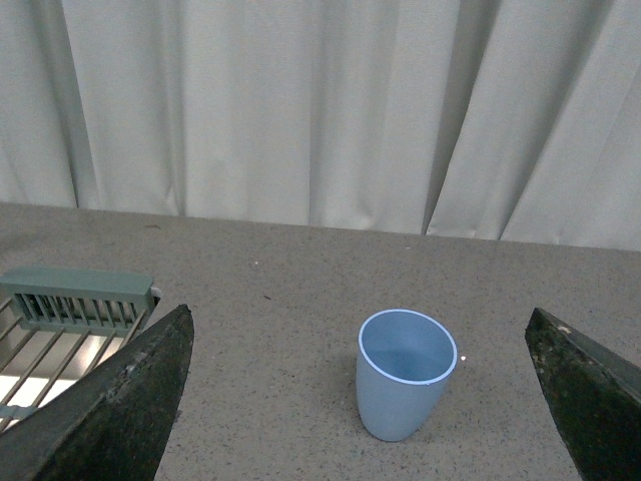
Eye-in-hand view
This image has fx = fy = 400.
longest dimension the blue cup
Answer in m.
0.113m
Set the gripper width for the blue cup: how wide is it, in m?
0.073m
